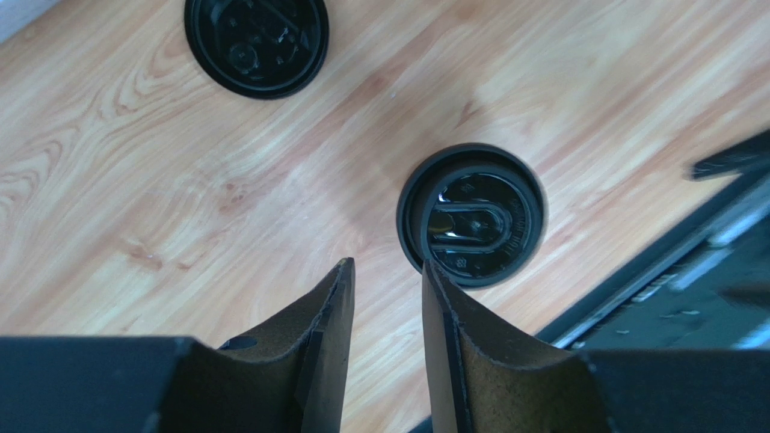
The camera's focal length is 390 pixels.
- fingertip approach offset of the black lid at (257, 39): 0.183 meters
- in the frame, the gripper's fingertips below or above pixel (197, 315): above
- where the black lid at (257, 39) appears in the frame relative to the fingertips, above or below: above
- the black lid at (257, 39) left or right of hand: left
